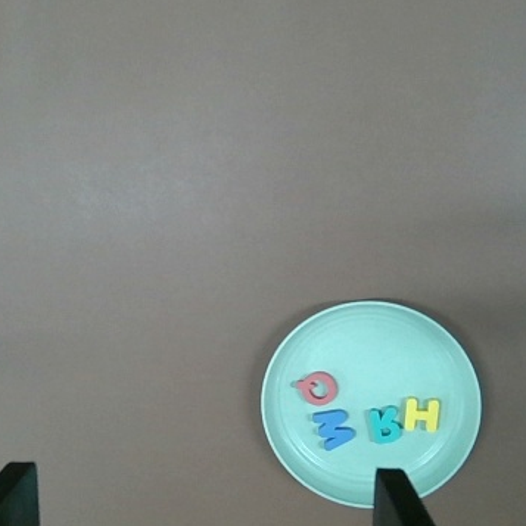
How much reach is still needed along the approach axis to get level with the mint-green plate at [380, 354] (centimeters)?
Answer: ~37.7 cm
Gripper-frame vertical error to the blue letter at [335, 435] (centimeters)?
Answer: down: 12.2 cm
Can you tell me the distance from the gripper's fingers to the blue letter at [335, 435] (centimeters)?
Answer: ~41.2 cm
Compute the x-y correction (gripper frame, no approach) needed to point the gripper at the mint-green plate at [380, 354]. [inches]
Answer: right: 5.5 in, down: 1.6 in
